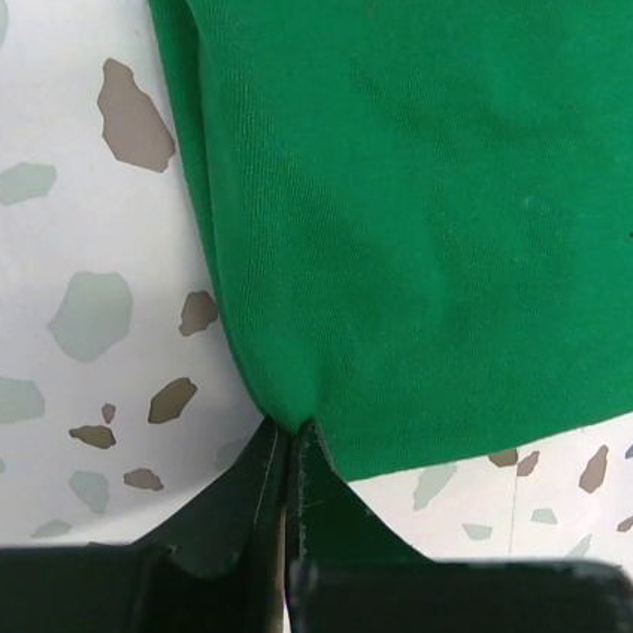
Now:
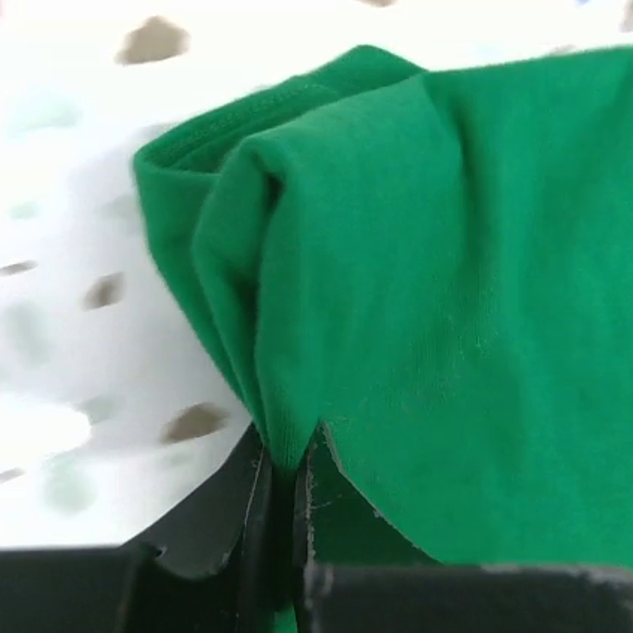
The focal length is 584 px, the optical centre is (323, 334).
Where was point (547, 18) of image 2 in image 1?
out of view
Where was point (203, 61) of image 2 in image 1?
out of view
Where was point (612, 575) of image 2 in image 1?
on the gripper
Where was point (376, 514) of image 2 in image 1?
on the gripper
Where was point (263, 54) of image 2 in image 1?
out of view
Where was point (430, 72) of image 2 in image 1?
out of view
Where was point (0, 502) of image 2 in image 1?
out of view
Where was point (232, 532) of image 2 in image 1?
on the gripper
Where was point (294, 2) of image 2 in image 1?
out of view
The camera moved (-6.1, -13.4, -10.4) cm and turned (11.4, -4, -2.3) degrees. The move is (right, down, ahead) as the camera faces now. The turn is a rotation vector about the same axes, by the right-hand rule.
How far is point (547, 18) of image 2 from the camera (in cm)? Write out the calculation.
Same point in image 1: out of view, so can't triangulate
Depth by eye ≈ 17.6 cm
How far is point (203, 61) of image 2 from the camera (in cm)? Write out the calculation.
Same point in image 1: out of view, so can't triangulate
Depth by eye ≈ 15.4 cm
